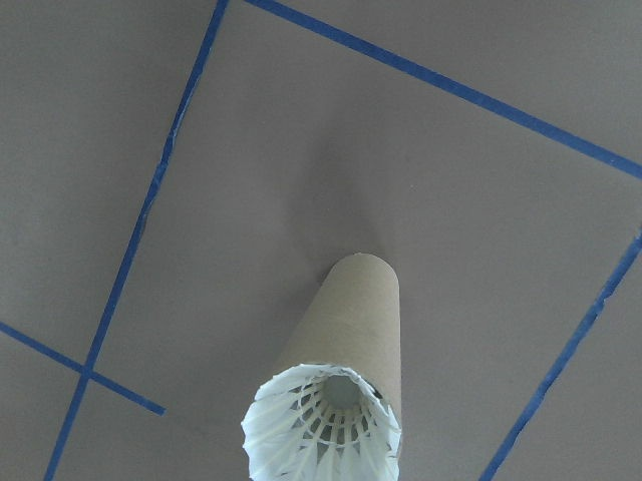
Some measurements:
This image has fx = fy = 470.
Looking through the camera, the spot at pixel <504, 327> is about 0.400 meters away.
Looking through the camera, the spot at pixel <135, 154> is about 0.429 meters away.
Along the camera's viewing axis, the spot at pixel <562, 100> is 0.362 meters out.
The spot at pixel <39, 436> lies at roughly 0.501 meters from the camera.
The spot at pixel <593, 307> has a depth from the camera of 0.386 meters.
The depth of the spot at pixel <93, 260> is 0.454 meters.
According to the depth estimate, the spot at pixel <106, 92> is 0.424 meters from the camera.
